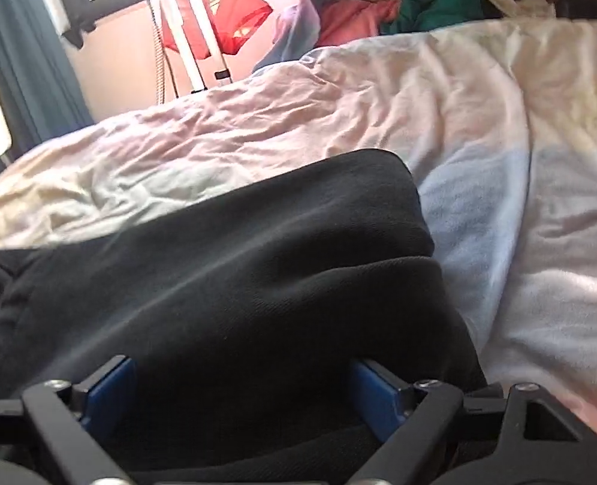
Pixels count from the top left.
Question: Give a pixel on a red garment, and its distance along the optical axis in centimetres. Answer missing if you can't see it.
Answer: [216, 10], 127.5 cm

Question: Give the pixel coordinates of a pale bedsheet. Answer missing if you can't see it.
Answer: [563, 197]

